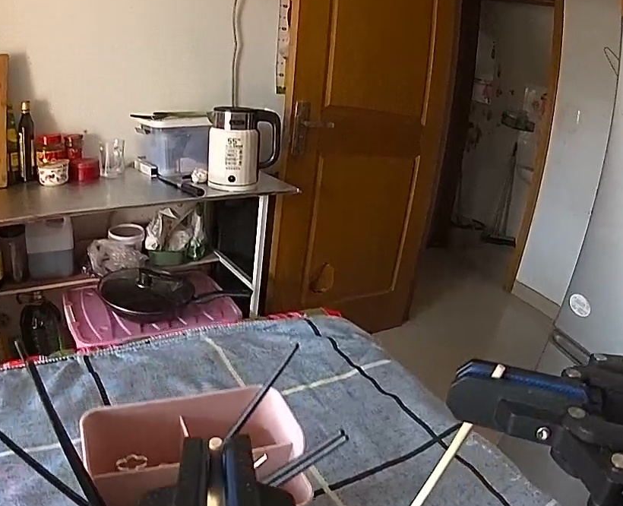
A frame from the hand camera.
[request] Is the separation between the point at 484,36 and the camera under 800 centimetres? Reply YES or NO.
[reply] YES
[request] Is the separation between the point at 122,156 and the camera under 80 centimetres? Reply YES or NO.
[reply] NO
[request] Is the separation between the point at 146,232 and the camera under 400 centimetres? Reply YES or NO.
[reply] YES
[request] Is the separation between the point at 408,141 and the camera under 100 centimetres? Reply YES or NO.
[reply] NO
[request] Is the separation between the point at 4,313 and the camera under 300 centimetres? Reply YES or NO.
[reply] YES
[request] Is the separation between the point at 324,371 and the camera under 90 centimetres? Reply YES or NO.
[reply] YES
